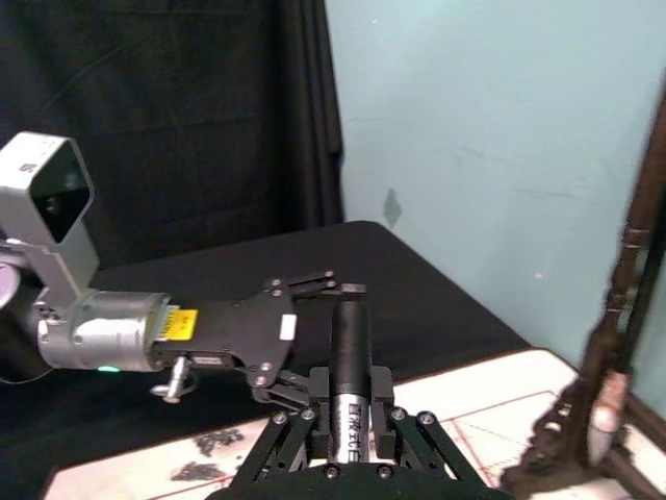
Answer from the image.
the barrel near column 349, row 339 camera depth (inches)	7
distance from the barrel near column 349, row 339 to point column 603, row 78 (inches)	12
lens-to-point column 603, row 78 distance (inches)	12
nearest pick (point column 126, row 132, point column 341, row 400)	point column 341, row 400
